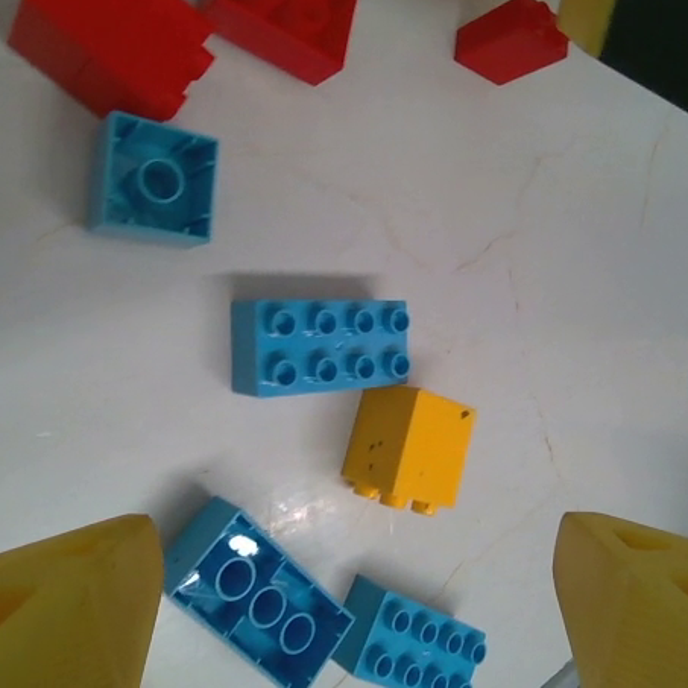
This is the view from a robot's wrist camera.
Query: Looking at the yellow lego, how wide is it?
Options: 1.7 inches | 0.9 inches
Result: 1.7 inches
